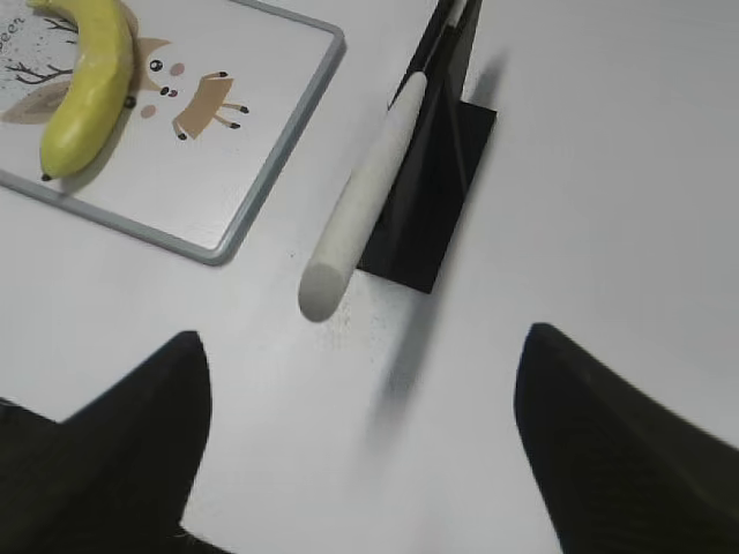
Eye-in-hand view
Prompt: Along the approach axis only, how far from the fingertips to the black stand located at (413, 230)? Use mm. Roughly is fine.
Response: about 255 mm

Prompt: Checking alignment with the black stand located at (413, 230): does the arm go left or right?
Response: right

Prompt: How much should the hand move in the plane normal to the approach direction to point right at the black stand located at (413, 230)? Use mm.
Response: right 37 mm and down 69 mm

